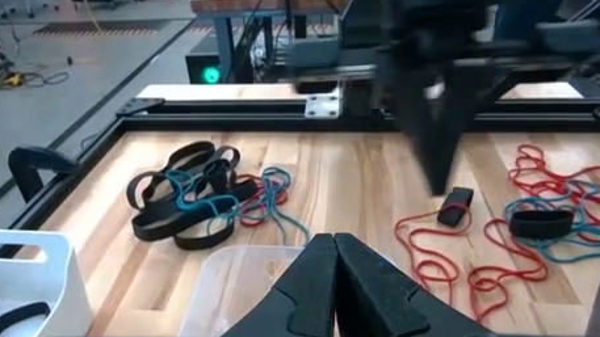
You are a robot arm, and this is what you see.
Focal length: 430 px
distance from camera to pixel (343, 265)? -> 86 mm.
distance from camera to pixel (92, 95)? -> 3118 mm.
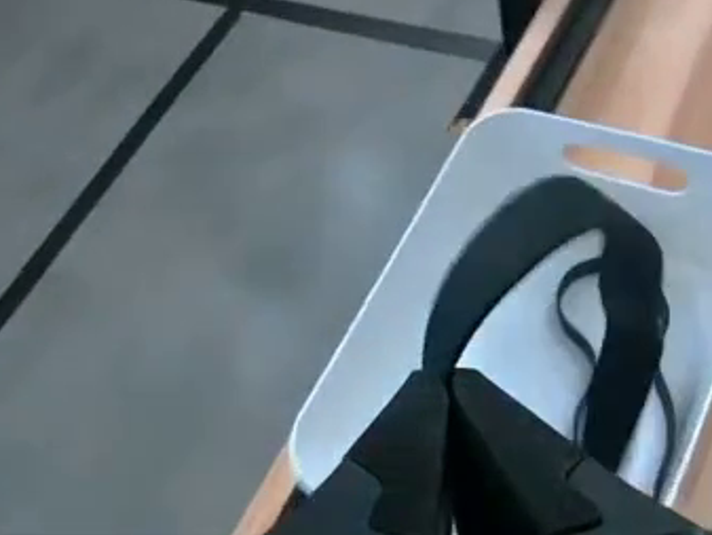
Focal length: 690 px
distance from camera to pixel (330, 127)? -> 1664 mm.
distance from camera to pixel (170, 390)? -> 1446 mm.
